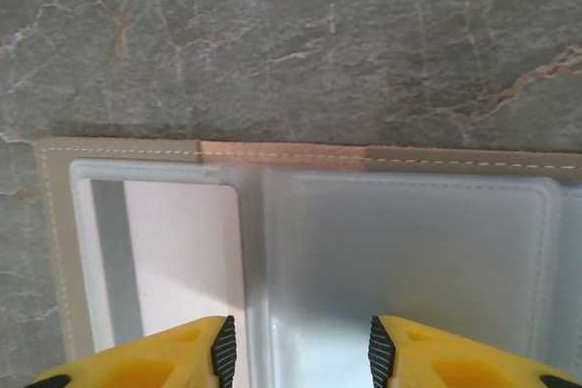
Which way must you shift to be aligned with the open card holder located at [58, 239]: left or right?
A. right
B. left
B.
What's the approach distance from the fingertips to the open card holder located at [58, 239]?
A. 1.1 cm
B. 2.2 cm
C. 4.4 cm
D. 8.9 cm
C.
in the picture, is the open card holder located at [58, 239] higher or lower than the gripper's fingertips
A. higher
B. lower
A.
